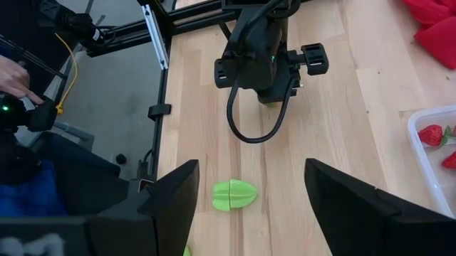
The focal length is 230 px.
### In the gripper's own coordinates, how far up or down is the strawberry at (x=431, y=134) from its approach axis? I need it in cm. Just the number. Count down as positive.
7.2

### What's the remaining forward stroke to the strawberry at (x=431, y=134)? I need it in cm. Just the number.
22.6

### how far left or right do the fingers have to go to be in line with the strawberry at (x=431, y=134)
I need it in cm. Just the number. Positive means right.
29.7

